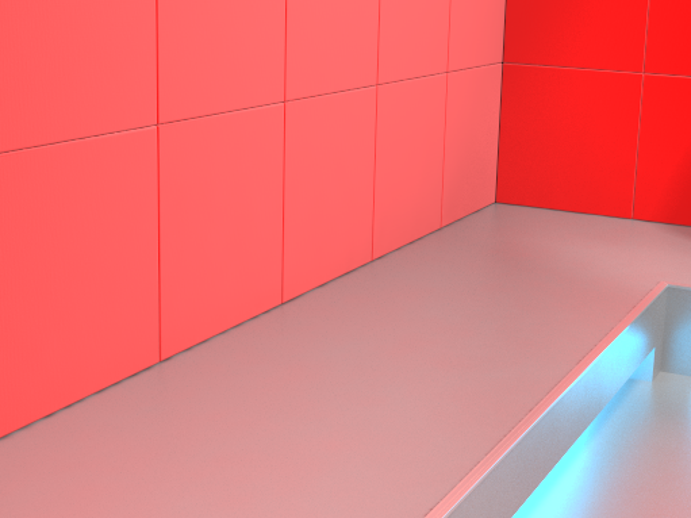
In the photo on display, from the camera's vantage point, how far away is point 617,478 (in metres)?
2.61

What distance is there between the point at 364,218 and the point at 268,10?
30.8 inches

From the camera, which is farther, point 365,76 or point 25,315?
point 365,76

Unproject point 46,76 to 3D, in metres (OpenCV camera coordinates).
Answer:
(-0.52, -0.32, 2.12)

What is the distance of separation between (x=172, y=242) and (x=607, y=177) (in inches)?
78.6

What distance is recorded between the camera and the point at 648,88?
3927 mm

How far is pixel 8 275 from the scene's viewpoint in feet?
6.92

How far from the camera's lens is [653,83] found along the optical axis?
3.92 metres

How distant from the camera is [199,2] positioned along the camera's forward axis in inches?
98.0

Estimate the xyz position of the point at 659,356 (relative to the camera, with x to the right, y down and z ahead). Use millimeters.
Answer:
(862, 268, 3254)

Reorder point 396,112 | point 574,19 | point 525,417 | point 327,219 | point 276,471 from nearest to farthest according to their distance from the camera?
point 276,471, point 525,417, point 327,219, point 396,112, point 574,19

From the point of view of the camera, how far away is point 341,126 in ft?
10.3

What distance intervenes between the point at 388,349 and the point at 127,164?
0.71 m

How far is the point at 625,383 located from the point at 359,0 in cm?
124

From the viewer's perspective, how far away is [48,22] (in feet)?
6.90

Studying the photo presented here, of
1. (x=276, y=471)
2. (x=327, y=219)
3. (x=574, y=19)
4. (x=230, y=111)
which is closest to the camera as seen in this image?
(x=276, y=471)

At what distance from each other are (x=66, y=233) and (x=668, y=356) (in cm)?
178

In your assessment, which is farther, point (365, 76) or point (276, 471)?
point (365, 76)

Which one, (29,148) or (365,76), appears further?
(365,76)

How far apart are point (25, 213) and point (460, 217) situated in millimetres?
2086

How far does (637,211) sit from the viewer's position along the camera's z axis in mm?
4035

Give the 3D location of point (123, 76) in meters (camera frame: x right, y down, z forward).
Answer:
(-0.42, -0.35, 2.31)

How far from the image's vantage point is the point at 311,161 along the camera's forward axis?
9.88 ft
